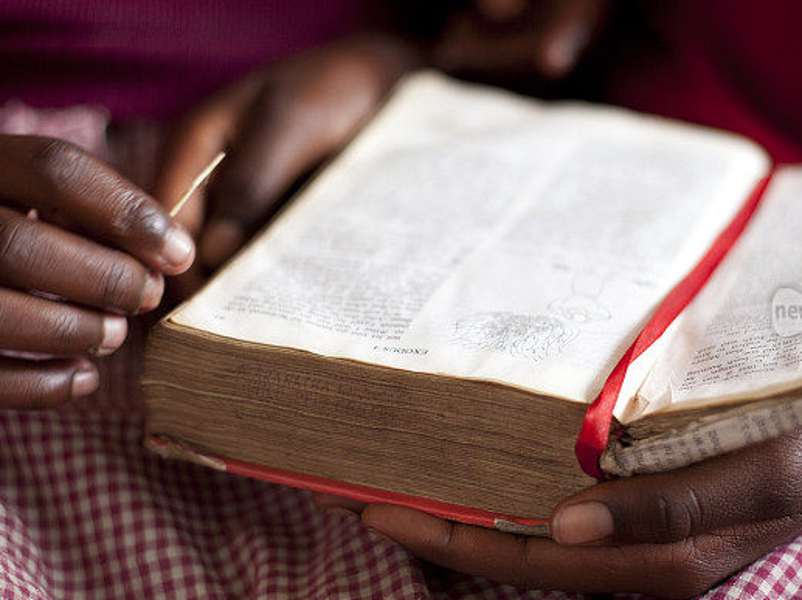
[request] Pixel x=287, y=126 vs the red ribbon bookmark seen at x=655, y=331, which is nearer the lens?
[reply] The red ribbon bookmark seen at x=655, y=331
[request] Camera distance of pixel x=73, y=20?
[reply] Around 19.9 inches
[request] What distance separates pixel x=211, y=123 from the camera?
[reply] Around 18.8 inches
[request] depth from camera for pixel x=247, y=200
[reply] Around 17.6 inches
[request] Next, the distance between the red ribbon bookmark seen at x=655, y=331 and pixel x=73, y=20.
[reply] Around 10.3 inches
